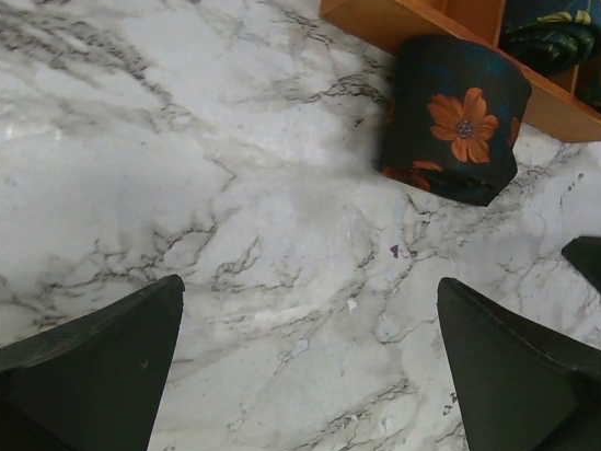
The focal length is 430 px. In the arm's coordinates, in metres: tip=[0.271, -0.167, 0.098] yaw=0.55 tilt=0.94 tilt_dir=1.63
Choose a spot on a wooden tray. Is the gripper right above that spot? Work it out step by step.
Wooden tray: at (384, 3)
Spot straight below the gripper: (225, 258)
Error right in the picture ≈ 0.065 m
Error up in the picture ≈ 0.125 m
Picture right, in the arm's axes = (cos(yaw), sin(yaw)) = (cos(0.55), sin(0.55)) = (0.853, 0.523)
Picture up, in the arm's axes = (-sin(yaw), cos(yaw)) = (-0.523, 0.853)
Move = error right × picture right + error up × picture up = 0.065 × (0.853, 0.523) + 0.125 × (-0.523, 0.853) = (-0.010, 0.141) m
Goal = tip + move = (0.271, -0.167) + (-0.010, 0.141) = (0.261, -0.026) m
Length of the move = √((-0.010)² + 0.141²) = 0.141 m
Lined up (within 0.02 m)? 0.141 ≥ 0.02, so no
